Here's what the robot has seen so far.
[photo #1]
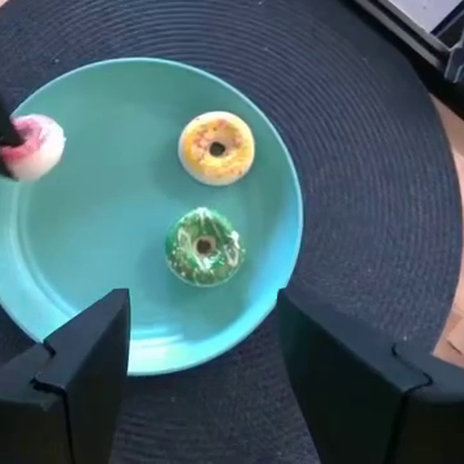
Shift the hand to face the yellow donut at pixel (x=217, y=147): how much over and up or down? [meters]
Right: 0.020 m, up: 0.011 m.
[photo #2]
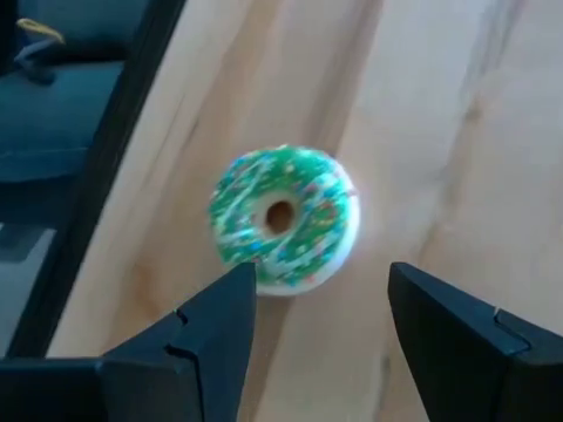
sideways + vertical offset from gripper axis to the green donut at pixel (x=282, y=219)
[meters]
Left: 0.014 m, up: 0.010 m.
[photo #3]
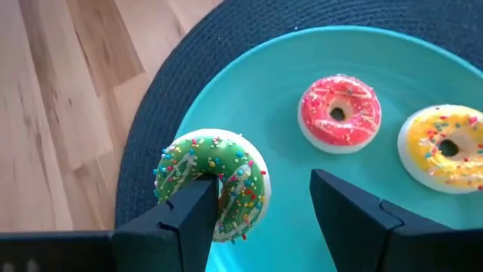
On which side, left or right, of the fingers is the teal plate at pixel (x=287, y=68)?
Right.
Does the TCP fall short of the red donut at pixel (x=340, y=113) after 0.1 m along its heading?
No.
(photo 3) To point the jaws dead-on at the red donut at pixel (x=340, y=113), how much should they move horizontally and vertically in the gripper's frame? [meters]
Right: 0.051 m, up: 0.014 m.
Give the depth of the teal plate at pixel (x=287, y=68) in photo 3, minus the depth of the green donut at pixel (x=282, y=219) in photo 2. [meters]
0.043 m.
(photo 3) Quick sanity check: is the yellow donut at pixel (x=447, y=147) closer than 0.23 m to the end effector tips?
Yes.
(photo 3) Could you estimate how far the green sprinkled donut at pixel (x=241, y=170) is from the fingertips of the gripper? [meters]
About 0.018 m.
